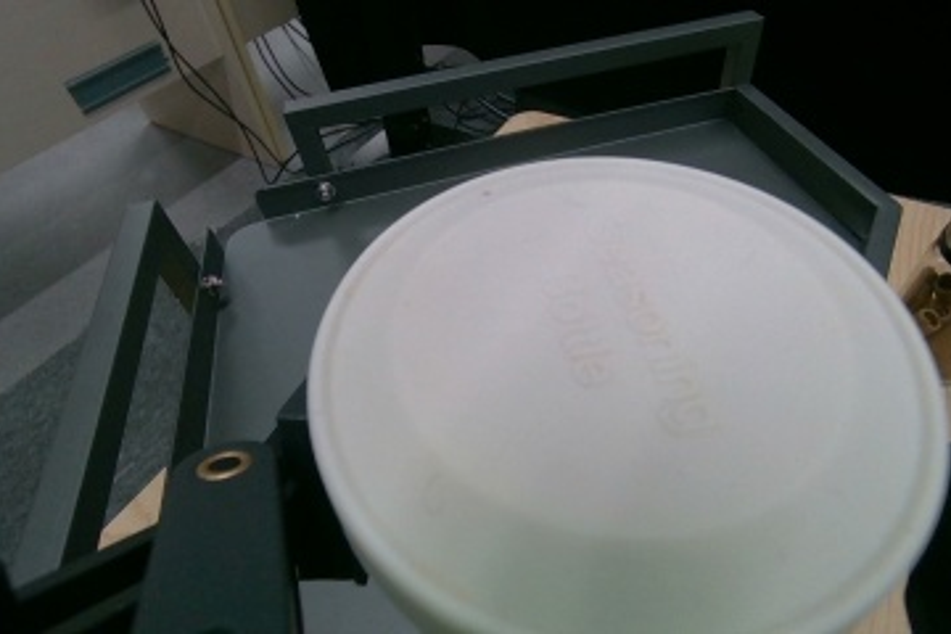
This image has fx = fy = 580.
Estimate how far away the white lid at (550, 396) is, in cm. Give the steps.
Real size ≈ 7.6 cm
Edges: (310, 396), (944, 396)
Size in pixels = 944 − 310 = 634 px
Depth = focal length × real size / size in pixels = 580 × 7.6 / 634 = 7.0 cm
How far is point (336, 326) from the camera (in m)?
0.076
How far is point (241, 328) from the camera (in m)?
0.253
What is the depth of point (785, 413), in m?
0.067
